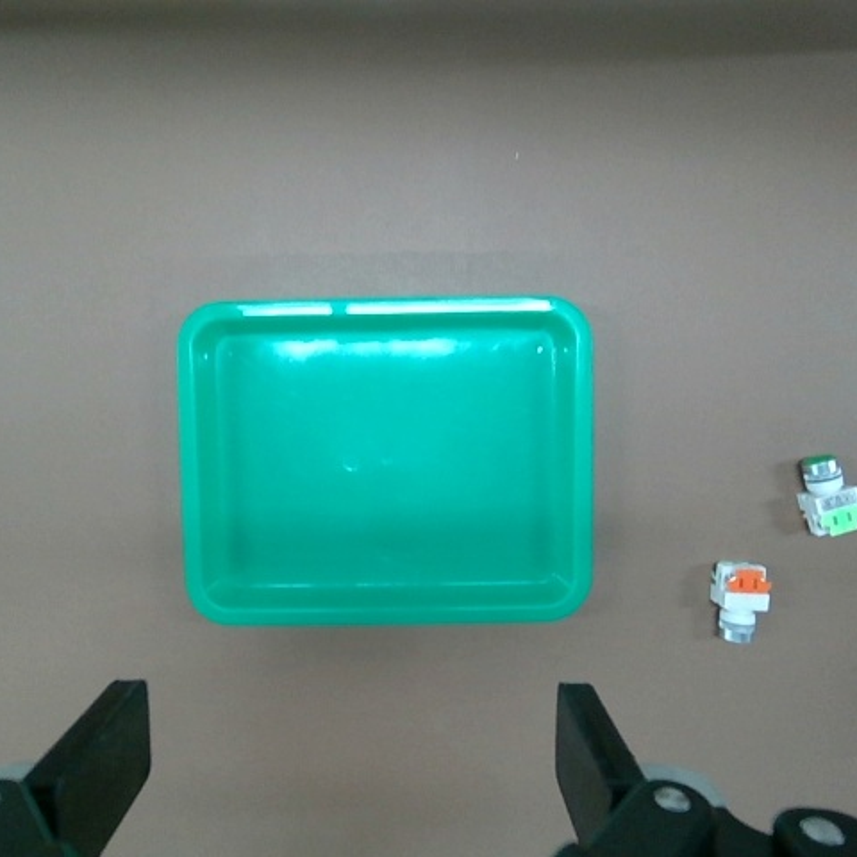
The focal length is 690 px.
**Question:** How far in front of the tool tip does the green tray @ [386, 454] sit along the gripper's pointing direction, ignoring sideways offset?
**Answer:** 42.3cm

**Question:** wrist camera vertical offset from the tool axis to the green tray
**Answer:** up by 1.0cm

